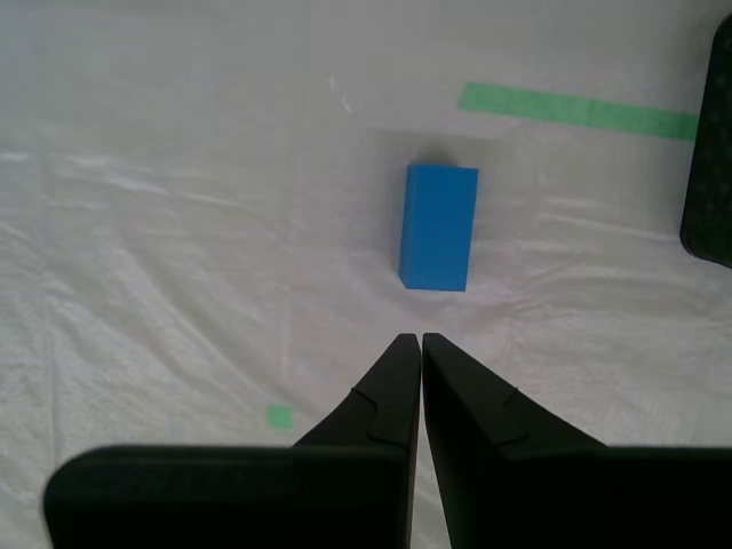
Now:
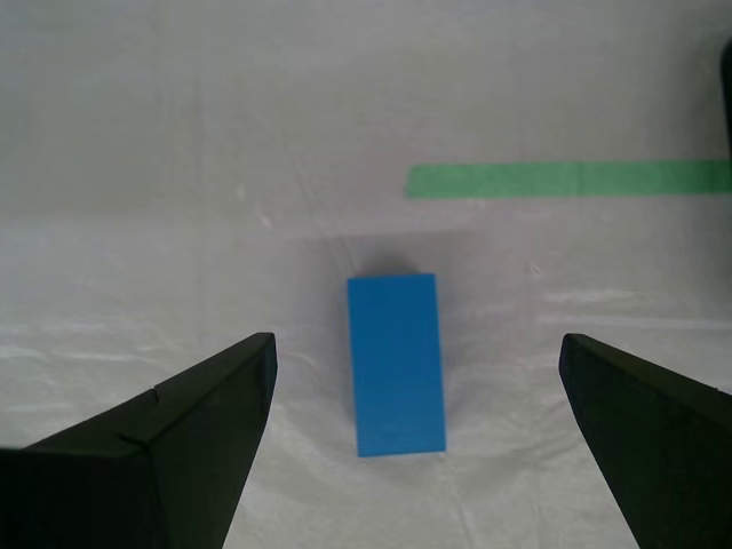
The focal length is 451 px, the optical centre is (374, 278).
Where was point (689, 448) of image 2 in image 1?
on the gripper
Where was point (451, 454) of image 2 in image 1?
[460, 299]
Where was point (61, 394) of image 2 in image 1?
[179, 223]
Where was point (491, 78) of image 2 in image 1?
[538, 17]
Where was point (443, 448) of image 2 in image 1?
[463, 290]
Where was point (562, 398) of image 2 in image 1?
[542, 272]
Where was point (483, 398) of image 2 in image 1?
[486, 264]
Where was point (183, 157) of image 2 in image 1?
[287, 45]
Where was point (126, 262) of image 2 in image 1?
[235, 127]
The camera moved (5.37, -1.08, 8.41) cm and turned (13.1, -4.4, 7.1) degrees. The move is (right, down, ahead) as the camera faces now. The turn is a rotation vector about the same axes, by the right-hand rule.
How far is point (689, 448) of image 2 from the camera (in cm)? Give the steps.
In image 1: it moves with the camera, so can't triangulate
Depth by eye: about 6.8 cm
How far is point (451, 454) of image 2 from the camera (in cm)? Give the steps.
In image 1: (460, 299)
Lens distortion: small
Corrected for the turn = (460, 299) rotated by (-13.1, 4.4, -7.1) degrees = (509, 393)
Parallax in y = 393 - 454 = -61 px
Pixels from centre = 393 - 278 = 115 px
Depth = (focal length * move down - pixels from centre * move ahead) / parallax = (451 * (-1.08) - 115 * 8.41) / (-61) = (-487.08 - 967.15) / (-61) = -1454.23 / (-61) = 23.8 cm
